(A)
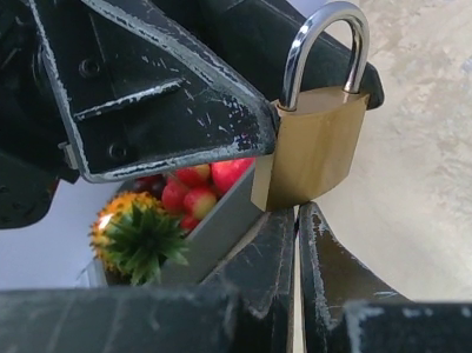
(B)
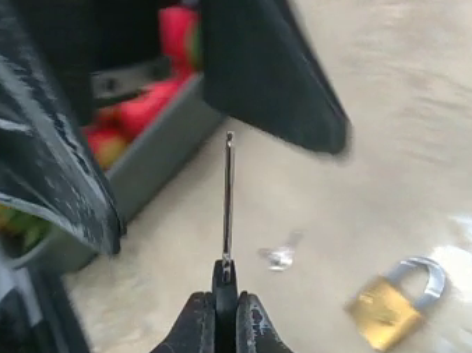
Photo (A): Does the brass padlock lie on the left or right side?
right
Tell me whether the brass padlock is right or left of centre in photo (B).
right
